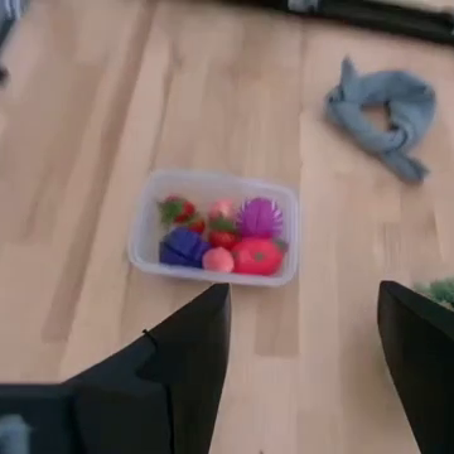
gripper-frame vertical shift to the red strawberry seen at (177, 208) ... down 3.3 inches
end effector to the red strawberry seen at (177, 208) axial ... 13.4 inches
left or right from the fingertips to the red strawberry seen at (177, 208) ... left
